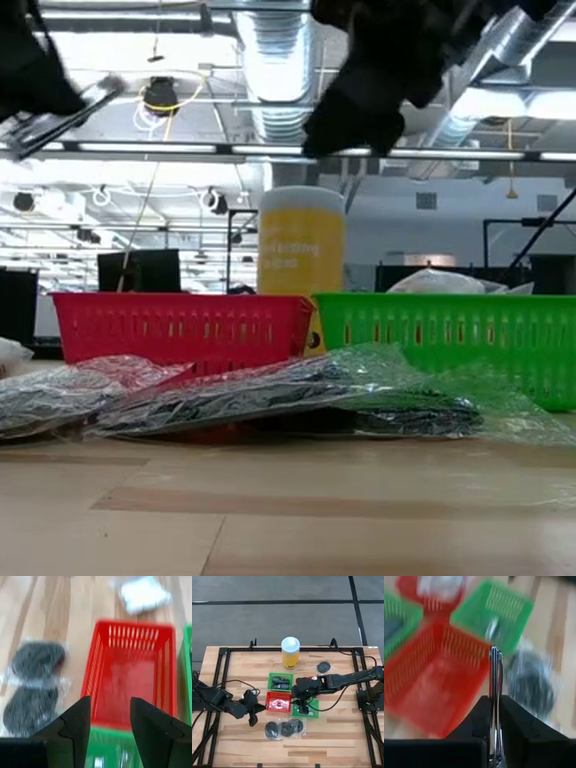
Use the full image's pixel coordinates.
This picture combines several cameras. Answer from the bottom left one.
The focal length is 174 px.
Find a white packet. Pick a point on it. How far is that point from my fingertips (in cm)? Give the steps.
Where the fingertips would meet: pixel (110, 702), depth ≈ 10.9 cm
White packet: pixel (141, 593), depth ≈ 31.6 cm
Forward = object depth − fingertip depth = 31.6 − 10.9 = 20.7 cm
Right of the fingertips ≈ 7.8 cm
Down from the fingertips ≈ -16.4 cm
Total distance = √(forward² + right² + down²) = √(20.7² + 7.8² + (-16.4)²) = 27.5 cm
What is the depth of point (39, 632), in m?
0.332
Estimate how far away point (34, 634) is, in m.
0.332
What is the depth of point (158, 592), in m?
0.319
